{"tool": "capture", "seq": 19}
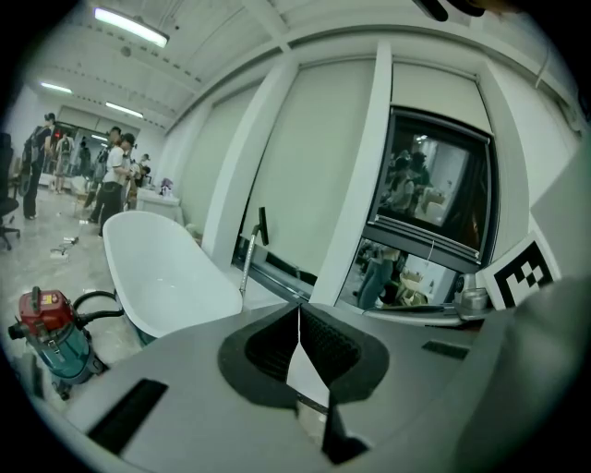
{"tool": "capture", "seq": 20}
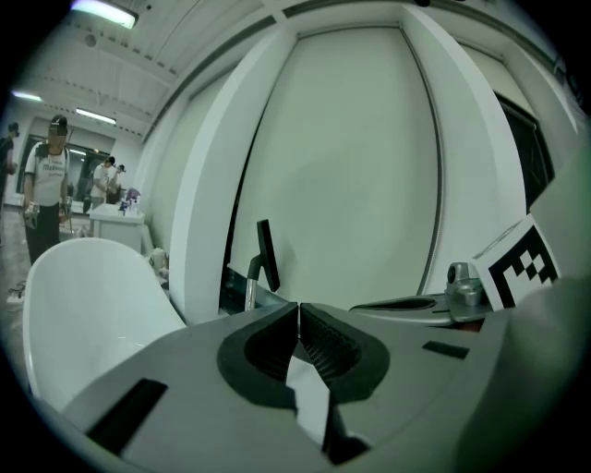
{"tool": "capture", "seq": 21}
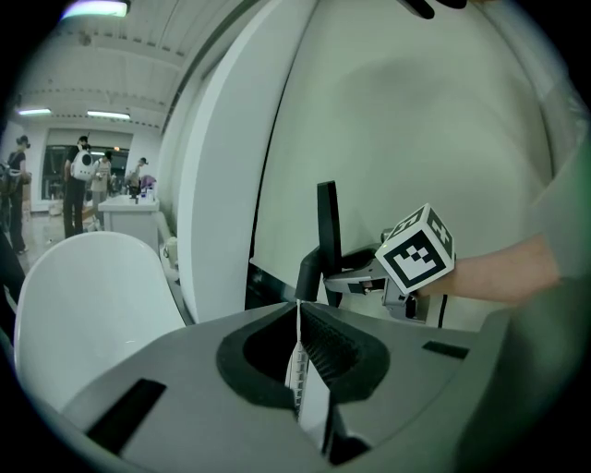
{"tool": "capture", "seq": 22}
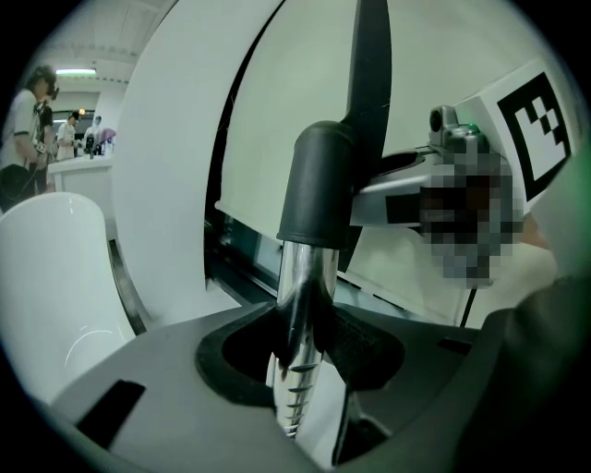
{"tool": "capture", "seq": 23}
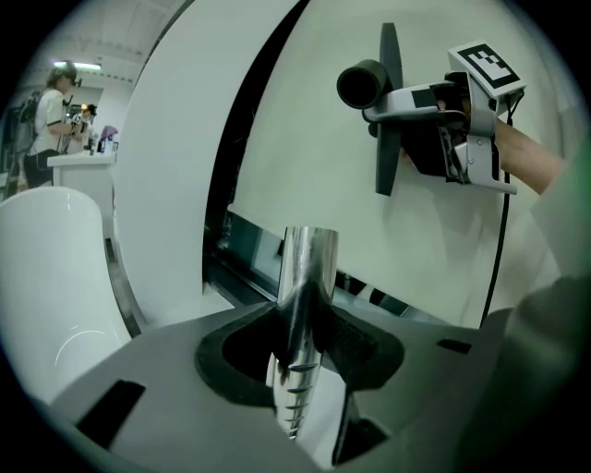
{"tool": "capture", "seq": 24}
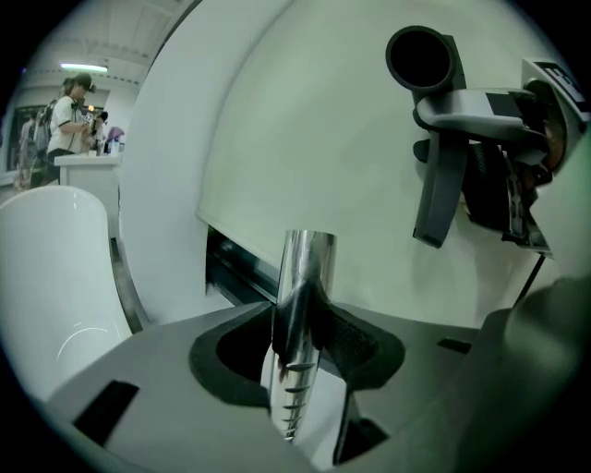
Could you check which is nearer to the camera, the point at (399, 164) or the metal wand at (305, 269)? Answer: the metal wand at (305, 269)
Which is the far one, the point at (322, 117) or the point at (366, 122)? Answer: the point at (322, 117)
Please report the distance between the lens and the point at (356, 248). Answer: 174 mm
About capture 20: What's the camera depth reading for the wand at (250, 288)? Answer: 407 mm
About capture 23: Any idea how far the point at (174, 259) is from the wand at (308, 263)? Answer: 364 mm
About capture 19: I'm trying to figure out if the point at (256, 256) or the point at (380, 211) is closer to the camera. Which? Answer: the point at (380, 211)
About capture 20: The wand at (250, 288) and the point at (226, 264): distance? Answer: 343 mm
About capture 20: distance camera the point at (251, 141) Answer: 628 mm
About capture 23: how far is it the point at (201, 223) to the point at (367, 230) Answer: 361 mm
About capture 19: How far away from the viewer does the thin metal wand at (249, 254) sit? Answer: 826 mm
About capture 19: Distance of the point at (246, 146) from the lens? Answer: 920 mm
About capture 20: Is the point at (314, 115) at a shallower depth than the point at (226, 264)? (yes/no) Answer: yes
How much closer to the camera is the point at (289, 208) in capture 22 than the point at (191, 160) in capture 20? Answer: 436 mm
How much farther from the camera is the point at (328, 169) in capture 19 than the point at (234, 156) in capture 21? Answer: 441 mm
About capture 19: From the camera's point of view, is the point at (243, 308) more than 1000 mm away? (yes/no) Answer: no
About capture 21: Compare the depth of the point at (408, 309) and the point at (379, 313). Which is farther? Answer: the point at (379, 313)
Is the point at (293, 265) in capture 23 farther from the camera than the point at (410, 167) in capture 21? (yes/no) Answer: no
